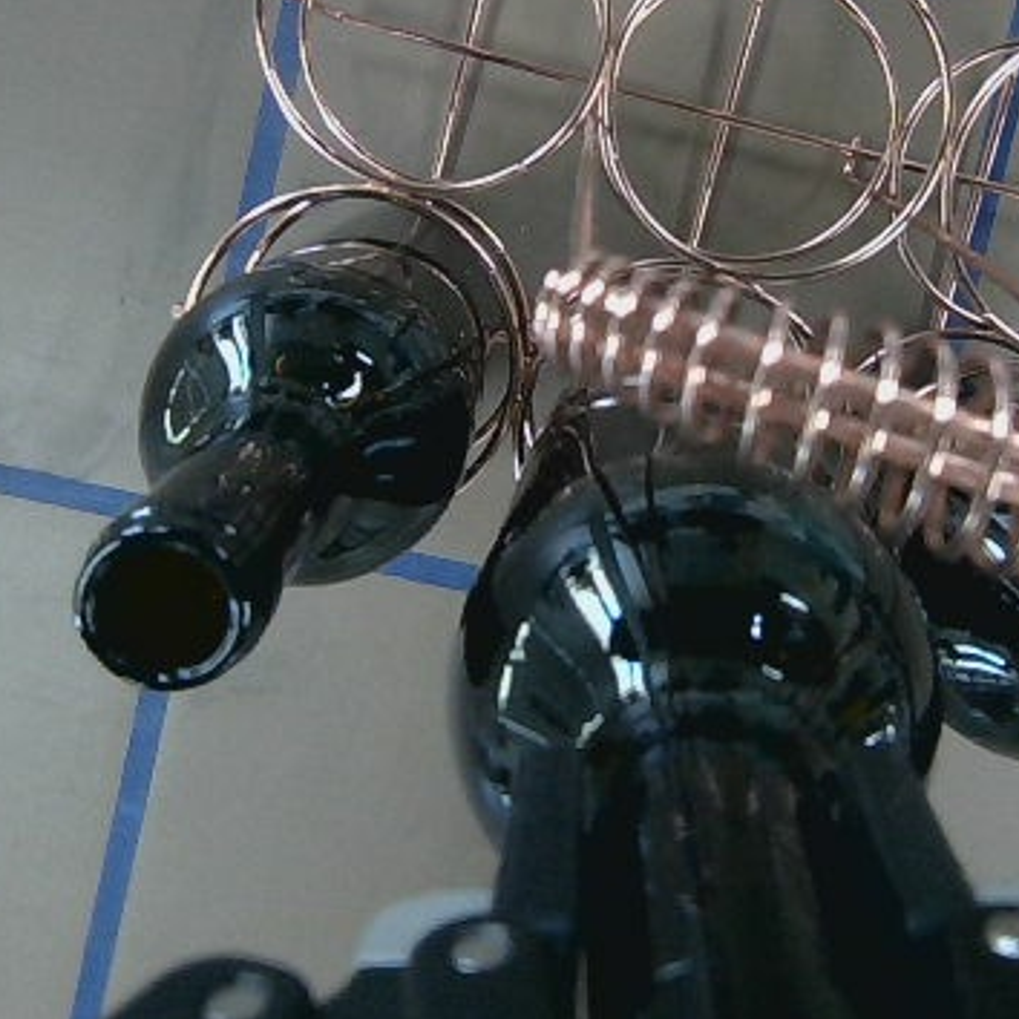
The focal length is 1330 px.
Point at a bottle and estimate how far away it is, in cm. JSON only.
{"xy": [306, 407], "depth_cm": 25.8}
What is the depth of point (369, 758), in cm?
45.7
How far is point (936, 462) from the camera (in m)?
0.218
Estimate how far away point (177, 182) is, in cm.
43.9
